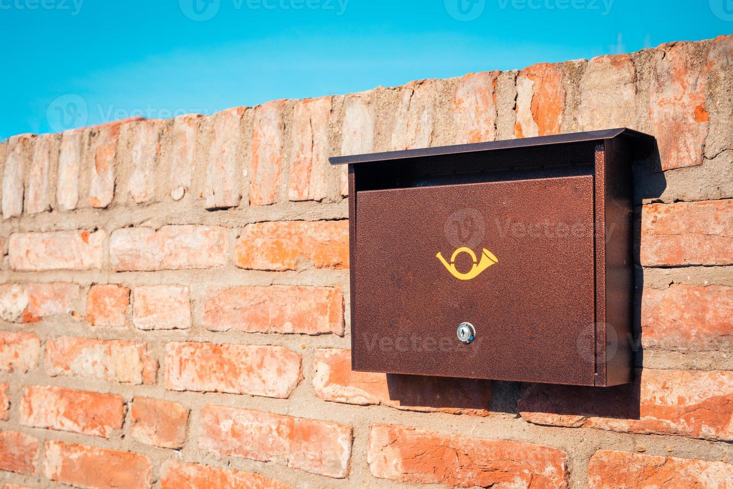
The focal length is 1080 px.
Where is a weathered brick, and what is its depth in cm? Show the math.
Location: (397, 387)
Opposite edges: (314, 374), (490, 402)
Span in pixels = √((490 − 314)² + (402 − 374)²) = 178 px
Physical span ≈ 24.5 cm
Distance from the camera = focal length × physical span / span in pixels = 1080 × 24.5 / 178 = 148.7 cm
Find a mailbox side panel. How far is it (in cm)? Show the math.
Location: (617, 265)
Opposite edges: (617, 384), (619, 137)
Span in pixels = √((619 − 617)² + (384 − 137)²) = 247 px
Physical span ≈ 29.6 cm
Distance from the camera = focal length × physical span / span in pixels = 1080 × 29.6 / 247 = 129.4 cm
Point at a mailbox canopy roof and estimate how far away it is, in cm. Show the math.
Location: (495, 145)
Opposite edges: (328, 158), (651, 136)
Span in pixels = √((651 − 328)² + (158 − 136)²) = 324 px
Physical span ≈ 39.6 cm
Distance from the camera = focal length × physical span / span in pixels = 1080 × 39.6 / 324 = 132.0 cm
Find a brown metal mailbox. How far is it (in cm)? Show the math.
Location: (495, 259)
Opposite edges: (350, 272), (632, 245)
Span in pixels = √((632 − 350)² + (272 − 245)²) = 283 px
Physical span ≈ 34.7 cm
Distance from the camera = focal length × physical span / span in pixels = 1080 × 34.7 / 283 = 132.4 cm
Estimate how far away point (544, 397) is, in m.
1.386
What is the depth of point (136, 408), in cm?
171.2
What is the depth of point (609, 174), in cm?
126.9
